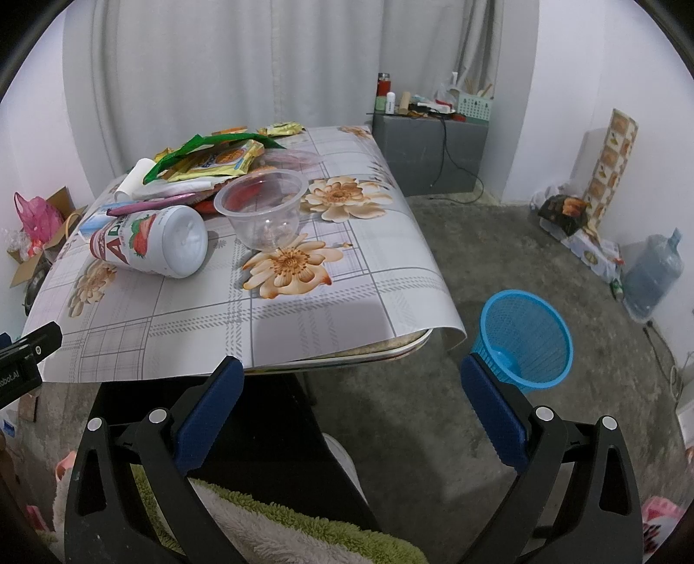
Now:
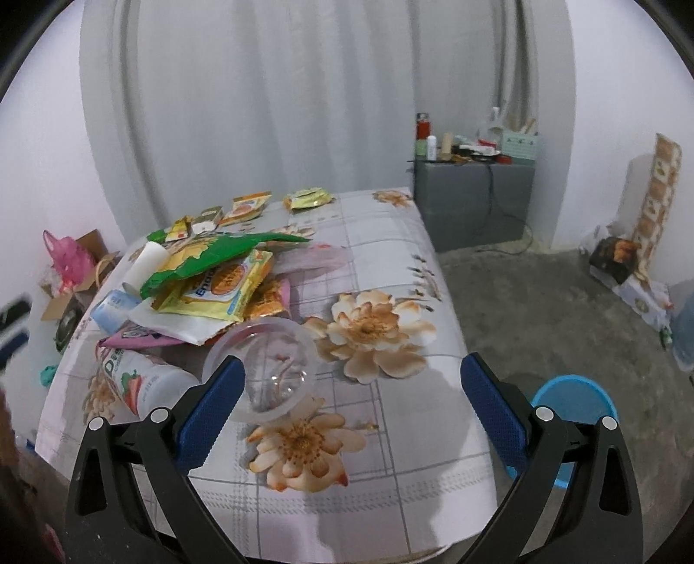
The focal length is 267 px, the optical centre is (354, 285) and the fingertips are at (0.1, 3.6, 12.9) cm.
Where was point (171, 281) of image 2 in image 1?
[180, 157]
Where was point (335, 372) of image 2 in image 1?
[314, 218]
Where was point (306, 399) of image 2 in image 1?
[292, 235]
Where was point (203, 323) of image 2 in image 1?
[212, 178]
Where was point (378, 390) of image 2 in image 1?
[349, 225]
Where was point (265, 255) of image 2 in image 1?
[259, 144]
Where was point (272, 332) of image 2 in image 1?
[268, 182]
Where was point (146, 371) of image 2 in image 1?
[158, 211]
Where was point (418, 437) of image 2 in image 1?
[386, 250]
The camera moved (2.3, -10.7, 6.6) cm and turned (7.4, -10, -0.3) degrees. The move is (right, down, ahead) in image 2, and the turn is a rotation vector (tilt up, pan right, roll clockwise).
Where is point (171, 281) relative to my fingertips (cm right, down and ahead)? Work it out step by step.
In image 1: (180, 157)
Lens distortion: too large to triangulate
Estimated depth ≈ 22.7 cm
Right of the camera ≈ -18.8 cm
Down from the camera ≈ -0.4 cm
Offset = (right, down, depth) − fingertips = (-18.8, -0.4, 22.7) − (0.1, 3.6, 12.9) = (-18.9, -4.0, 9.8) cm
Would closing now pinch that exact spot? no
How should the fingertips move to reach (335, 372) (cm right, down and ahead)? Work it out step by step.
In image 1: (314, 218)
Lens distortion: small
Without the rotation = (314, 218) rotated by (-7.4, 10, 0.3) degrees = (362, 254)
Disparity in y = 254 − 372 = -118 px
Pixels from centre = 254 − 285 = -31 px
Depth = (focal length × move down − pixels from centre × move ahead) / disparity = (267 × (-10.7) − (-31) × 6.6) / (-118) = (-2856.9 − (-204.6)) / (-118) = -2652.3 / (-118) = 22.5 cm
Right of the camera ≈ -1.7 cm
Down from the camera ≈ 7.6 cm
Offset = (right, down, depth) − fingertips = (-1.7, 7.6, 22.5) − (0.1, 3.6, 12.9) = (-1.8, 4.0, 9.6) cm
Would closing now pinch that exact spot? no
